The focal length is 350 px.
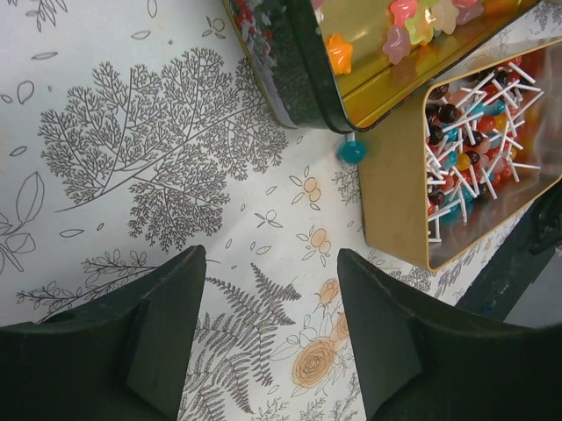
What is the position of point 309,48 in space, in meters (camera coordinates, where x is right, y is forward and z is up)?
(0.013, 0.128, 0.062)

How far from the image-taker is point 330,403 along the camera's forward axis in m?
0.28

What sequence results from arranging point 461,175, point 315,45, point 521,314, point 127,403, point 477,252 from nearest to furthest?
point 127,403 → point 315,45 → point 461,175 → point 477,252 → point 521,314

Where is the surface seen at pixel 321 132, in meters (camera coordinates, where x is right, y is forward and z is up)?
(0.028, 0.203, 0.048)

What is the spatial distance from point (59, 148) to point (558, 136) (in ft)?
1.21

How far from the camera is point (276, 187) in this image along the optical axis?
0.640 feet

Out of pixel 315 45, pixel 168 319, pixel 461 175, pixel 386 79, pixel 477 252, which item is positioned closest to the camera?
pixel 168 319

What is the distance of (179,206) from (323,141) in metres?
0.09

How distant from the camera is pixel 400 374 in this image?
78mm

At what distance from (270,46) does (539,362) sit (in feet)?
0.47

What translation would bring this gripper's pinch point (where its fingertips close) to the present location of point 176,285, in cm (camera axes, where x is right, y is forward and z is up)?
(-2.9, -4.2, -0.5)

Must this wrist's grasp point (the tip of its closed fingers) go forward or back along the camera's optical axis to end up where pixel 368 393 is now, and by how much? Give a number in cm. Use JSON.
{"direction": "back", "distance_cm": 4.6}

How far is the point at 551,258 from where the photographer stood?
47.6 centimetres

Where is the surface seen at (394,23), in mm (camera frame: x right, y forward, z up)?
(71, 201, 113)

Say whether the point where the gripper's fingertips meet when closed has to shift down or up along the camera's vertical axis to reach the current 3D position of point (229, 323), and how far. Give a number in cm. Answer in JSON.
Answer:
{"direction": "down", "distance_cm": 4.6}

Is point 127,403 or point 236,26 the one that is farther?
point 236,26

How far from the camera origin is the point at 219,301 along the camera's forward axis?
0.636 ft

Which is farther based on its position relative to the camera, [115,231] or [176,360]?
[115,231]

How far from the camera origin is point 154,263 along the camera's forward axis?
0.551 ft

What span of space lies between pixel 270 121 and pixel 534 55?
0.810 feet

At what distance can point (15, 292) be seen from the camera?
0.14m

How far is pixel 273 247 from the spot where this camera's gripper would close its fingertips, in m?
0.06

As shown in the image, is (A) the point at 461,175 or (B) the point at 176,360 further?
(A) the point at 461,175

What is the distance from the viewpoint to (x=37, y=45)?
0.406 ft

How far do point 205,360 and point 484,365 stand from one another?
17.6 cm

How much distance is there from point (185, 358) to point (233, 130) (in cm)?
10.7

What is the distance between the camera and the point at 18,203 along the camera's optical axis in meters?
0.13
